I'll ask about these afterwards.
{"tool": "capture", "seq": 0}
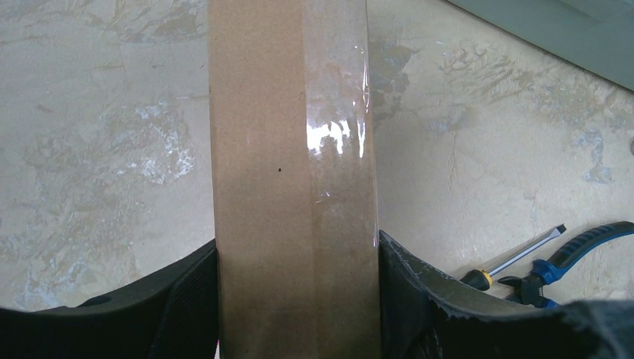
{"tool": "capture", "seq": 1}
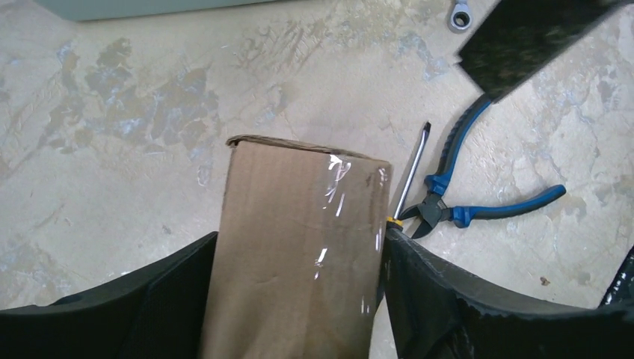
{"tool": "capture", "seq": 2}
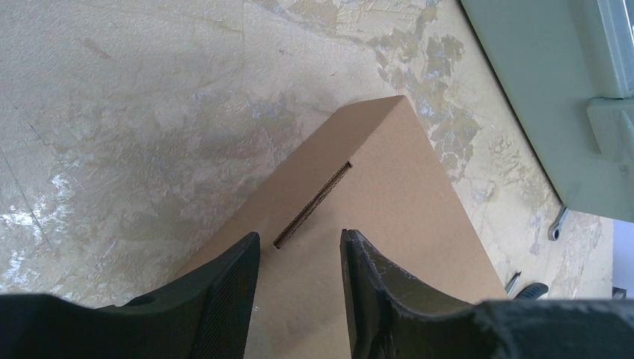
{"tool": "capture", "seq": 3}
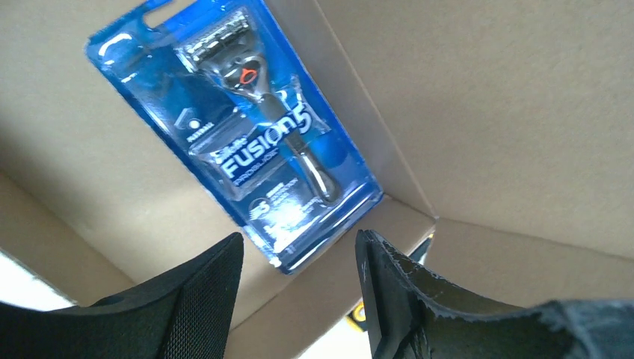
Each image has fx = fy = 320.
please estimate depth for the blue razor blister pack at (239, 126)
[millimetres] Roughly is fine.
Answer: About 194 millimetres.
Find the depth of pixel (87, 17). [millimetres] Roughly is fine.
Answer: The depth is 173 millimetres.
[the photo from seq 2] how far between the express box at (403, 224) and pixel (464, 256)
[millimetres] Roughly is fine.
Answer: They're about 73 millimetres apart.
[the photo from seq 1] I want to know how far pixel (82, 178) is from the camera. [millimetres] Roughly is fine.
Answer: 301 millimetres from the camera.
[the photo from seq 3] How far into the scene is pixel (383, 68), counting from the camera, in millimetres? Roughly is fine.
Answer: Around 158 millimetres.
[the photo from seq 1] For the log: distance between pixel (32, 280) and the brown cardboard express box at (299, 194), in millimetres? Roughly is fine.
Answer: Estimated: 323 millimetres.
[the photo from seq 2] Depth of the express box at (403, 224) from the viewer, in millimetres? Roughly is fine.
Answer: Roughly 197 millimetres from the viewpoint.
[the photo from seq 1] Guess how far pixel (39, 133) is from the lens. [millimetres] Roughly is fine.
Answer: Close to 305 millimetres.
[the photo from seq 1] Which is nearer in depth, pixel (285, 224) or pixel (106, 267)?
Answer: The closer one is pixel (285, 224).
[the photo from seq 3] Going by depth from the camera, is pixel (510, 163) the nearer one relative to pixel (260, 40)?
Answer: yes
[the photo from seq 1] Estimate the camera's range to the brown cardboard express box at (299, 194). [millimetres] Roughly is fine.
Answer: Looks like 115 millimetres.
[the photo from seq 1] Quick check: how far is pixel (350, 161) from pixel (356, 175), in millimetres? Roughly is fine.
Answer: The distance is about 5 millimetres.
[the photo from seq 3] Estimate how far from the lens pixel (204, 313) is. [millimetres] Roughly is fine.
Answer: Estimated at 89 millimetres.
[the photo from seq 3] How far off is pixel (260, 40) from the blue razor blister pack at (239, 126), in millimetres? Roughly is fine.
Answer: Somewhere around 56 millimetres.
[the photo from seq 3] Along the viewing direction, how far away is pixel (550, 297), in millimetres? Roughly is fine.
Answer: It's roughly 138 millimetres from the lens.
